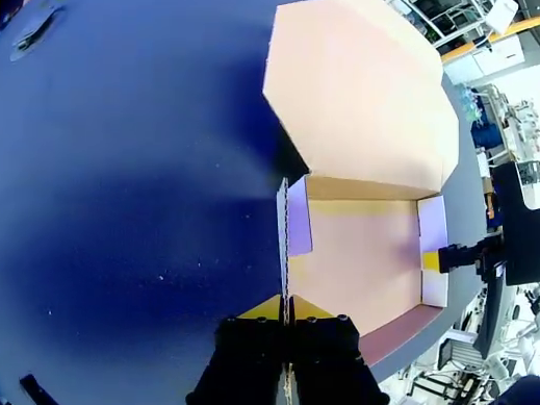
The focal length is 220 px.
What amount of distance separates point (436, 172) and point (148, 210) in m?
0.26

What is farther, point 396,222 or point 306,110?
point 396,222

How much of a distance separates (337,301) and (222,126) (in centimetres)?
16.5

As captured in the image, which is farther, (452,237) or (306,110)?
(452,237)

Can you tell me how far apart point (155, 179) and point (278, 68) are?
3.91 inches

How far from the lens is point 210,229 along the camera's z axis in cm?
13.8

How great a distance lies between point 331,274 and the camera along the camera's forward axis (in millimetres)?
166

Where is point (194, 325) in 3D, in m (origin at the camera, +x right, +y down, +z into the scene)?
(-0.052, 0.080, 0.123)

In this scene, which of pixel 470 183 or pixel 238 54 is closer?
pixel 238 54

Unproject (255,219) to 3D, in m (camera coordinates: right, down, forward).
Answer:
(-0.010, 0.011, 0.150)

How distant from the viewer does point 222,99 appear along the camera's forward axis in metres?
0.15

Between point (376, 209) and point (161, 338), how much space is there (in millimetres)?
211

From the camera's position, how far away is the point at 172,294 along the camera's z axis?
12.2 centimetres

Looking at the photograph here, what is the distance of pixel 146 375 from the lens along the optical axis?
101mm

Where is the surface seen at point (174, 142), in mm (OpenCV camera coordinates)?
(-66, -42, 137)

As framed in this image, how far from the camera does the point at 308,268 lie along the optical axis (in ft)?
0.52

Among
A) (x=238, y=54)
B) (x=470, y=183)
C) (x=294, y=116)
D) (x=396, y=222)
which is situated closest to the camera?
(x=294, y=116)

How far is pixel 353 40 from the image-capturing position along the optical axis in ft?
0.38

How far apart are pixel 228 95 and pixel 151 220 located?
107 mm

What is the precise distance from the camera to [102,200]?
0.11 metres

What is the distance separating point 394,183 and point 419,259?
0.432 feet

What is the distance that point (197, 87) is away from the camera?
0.483ft

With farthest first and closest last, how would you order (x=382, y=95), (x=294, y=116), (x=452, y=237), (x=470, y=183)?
(x=470, y=183) → (x=452, y=237) → (x=382, y=95) → (x=294, y=116)
